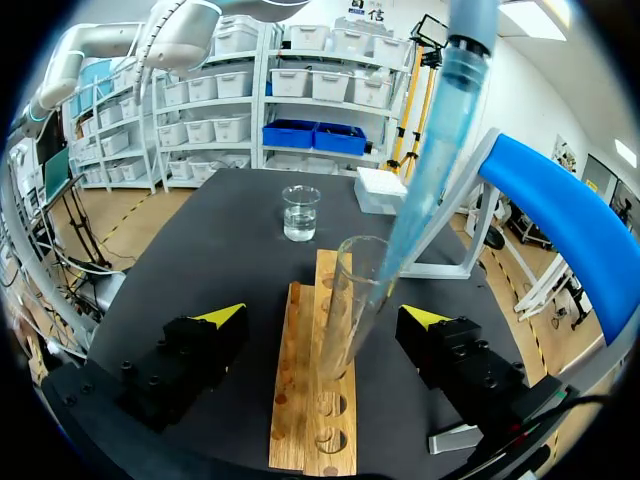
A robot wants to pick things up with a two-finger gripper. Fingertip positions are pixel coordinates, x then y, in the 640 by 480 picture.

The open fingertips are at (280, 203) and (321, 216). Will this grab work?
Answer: Yes

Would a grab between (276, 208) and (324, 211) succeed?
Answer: Yes

